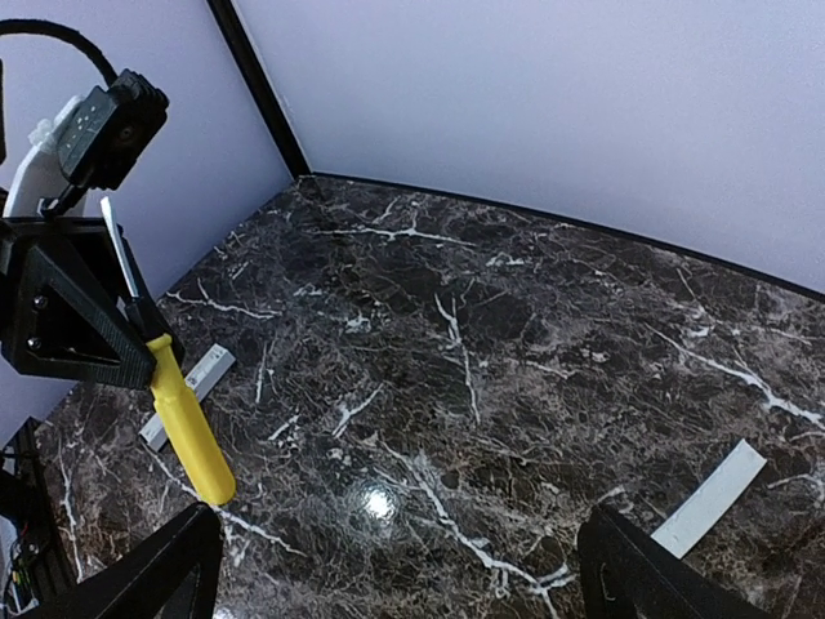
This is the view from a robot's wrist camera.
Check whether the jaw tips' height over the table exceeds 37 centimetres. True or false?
False.
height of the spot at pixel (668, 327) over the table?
It's 0.0 centimetres up.
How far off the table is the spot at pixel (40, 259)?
It's 29.8 centimetres up.
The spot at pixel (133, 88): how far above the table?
It's 33.1 centimetres up.
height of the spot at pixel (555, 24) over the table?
It's 23.4 centimetres up.
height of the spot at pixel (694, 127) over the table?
Its height is 13.8 centimetres.
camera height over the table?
It's 33.8 centimetres up.
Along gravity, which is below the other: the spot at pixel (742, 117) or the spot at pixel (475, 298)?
The spot at pixel (475, 298) is lower.
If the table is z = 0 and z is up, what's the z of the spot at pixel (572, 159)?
It's 7.1 centimetres up.
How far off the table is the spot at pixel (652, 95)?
Its height is 16.5 centimetres.
